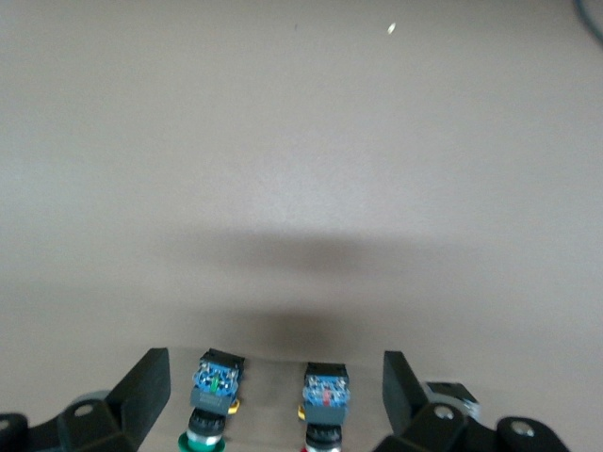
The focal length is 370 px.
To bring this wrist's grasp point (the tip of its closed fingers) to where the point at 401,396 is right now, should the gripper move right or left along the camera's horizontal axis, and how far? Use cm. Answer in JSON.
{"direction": "right", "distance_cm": 4.3}

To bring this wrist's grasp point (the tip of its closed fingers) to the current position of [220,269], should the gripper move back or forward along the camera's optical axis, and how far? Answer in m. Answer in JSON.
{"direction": "forward", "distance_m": 0.150}

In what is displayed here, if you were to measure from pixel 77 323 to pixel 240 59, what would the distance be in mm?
272

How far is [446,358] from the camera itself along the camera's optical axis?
12.10 inches

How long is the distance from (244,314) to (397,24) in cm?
27.7

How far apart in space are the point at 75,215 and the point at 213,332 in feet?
0.52

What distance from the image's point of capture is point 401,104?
304 mm

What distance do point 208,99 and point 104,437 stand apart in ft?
0.90

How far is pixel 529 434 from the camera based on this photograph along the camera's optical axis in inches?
3.65

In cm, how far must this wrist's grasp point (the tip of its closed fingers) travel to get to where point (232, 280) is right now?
15.9

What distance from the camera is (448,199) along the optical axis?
11.98 inches

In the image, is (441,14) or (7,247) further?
(7,247)

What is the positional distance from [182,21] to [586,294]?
1.354 feet

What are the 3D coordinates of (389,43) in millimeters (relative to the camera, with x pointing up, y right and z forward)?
(154, 72, 304)

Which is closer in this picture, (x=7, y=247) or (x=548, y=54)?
(x=548, y=54)

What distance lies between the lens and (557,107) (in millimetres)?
299

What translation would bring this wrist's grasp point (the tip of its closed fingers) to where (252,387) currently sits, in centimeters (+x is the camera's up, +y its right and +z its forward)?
(-8.0, -3.4, 15.2)

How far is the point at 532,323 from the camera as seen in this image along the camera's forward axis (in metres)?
0.30

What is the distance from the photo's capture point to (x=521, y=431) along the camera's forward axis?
9.4 centimetres

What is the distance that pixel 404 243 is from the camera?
30.7 cm

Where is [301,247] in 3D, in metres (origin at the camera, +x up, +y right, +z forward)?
(-0.017, -0.002, 0.310)

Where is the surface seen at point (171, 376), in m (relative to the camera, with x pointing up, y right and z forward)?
(-0.131, -0.116, 0.319)

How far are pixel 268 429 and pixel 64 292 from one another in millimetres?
217

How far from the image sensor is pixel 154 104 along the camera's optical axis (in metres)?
0.31

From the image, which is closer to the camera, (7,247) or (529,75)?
(529,75)
